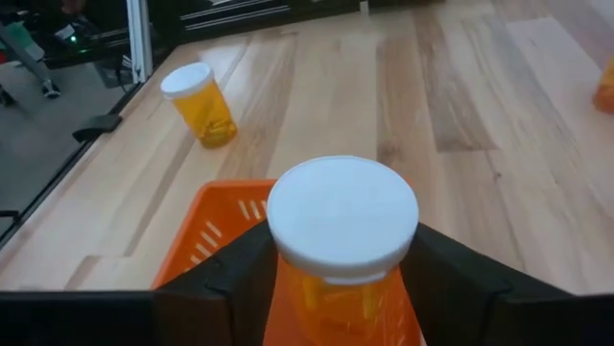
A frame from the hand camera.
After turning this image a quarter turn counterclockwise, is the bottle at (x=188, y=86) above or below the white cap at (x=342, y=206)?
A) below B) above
A) below
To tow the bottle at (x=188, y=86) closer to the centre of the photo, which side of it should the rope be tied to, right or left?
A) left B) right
B) right
